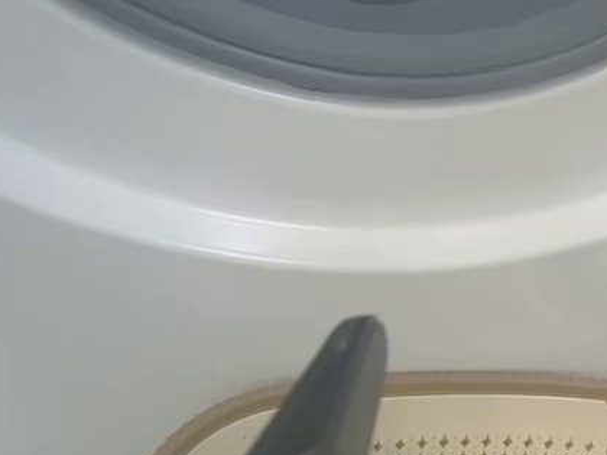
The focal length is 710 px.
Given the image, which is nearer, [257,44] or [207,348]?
[257,44]

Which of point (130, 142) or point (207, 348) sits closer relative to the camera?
point (130, 142)

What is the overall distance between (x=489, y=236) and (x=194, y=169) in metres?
0.12

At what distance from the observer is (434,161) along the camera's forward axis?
11.74 inches

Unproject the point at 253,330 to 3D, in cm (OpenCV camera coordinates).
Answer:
(-2.1, 4.8, 35.2)

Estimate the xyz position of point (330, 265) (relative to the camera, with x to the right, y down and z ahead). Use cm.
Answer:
(1.2, 1.7, 32.1)

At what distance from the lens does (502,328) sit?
0.35 m

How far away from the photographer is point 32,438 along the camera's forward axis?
42.7 cm

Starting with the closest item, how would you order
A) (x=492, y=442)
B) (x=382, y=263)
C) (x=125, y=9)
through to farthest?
1. (x=125, y=9)
2. (x=382, y=263)
3. (x=492, y=442)

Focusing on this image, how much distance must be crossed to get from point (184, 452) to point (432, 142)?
7.24 inches

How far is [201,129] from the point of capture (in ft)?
0.97

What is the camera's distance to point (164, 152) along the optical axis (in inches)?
11.99

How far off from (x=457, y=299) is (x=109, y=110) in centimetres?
16.1

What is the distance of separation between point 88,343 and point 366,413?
291mm

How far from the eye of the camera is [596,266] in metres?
0.31

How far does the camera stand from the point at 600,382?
0.36 meters

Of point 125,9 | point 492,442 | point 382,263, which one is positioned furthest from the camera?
point 492,442

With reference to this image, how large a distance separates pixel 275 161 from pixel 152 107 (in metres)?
0.05

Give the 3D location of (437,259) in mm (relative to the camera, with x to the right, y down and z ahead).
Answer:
(58, 14, 317)

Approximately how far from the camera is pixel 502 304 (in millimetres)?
332

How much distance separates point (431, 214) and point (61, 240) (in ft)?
0.47

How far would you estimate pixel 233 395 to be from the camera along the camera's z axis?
392 millimetres
